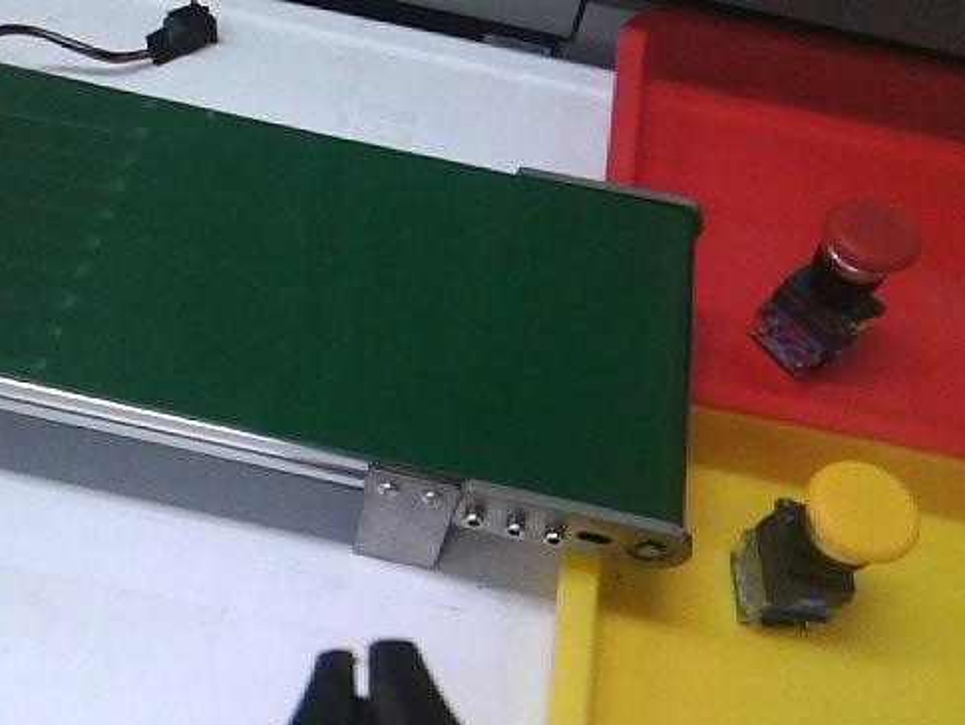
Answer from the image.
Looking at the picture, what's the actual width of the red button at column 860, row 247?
roughly 0.037 m
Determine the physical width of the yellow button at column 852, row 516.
roughly 0.037 m
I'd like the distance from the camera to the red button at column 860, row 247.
roughly 0.391 m
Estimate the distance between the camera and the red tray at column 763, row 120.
roughly 0.541 m
